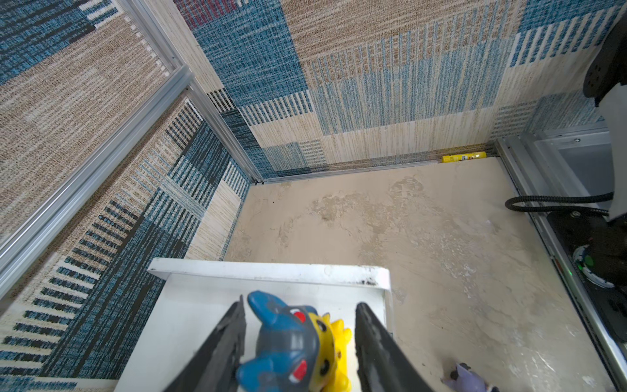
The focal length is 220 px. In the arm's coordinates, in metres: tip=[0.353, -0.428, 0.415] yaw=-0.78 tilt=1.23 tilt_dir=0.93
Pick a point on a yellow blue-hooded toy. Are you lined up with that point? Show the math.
Yellow blue-hooded toy: at (295, 343)
Spot straight below the gripper: (303, 318)
Offset right in the image ≈ -0.003 m
Offset up in the image ≈ -0.008 m
Image right, in the arm's axes = (cos(yaw), sin(yaw)) = (cos(-0.78), sin(-0.78)) = (0.711, -0.703)
Image up, in the arm's axes = (-sin(yaw), cos(yaw)) = (0.703, 0.711)
Move = offset right × image right + offset up × image up = -0.003 × (0.711, -0.703) + (-0.008) × (0.703, 0.711) = (-0.008, -0.004) m
Target = tip + move = (0.353, -0.428) + (-0.008, -0.004) = (0.345, -0.432) m
Length of the move = √((-0.008)² + (-0.004)²) = 0.009 m
Lined up (within 0.02 m)? 0.009 < 0.02, so yes
